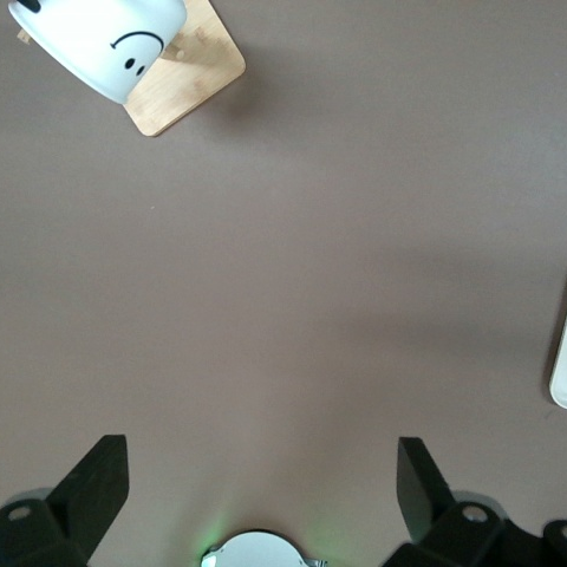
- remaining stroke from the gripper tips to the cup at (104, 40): 15.7 cm
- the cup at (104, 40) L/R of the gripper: left
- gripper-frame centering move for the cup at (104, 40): left 11.5 cm and up 21.4 cm
